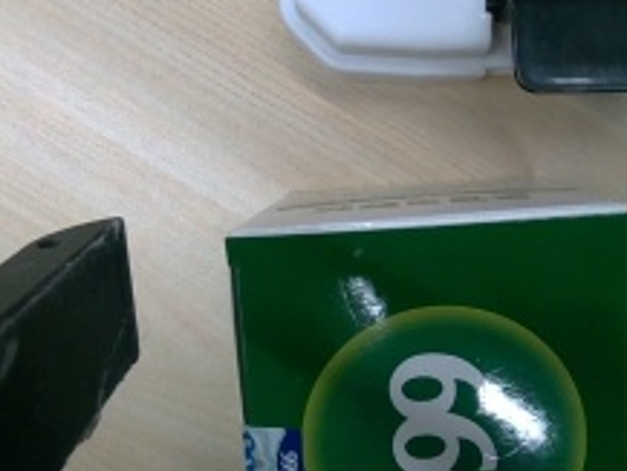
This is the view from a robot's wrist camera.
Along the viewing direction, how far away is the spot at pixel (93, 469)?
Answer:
21.8 centimeters
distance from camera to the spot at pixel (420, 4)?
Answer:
15.5 centimeters
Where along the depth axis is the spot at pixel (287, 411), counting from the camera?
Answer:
12.4 centimeters
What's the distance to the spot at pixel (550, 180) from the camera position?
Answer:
18.5 centimeters
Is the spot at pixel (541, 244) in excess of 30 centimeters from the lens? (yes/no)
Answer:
No
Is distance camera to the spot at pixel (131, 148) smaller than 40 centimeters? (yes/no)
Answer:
Yes
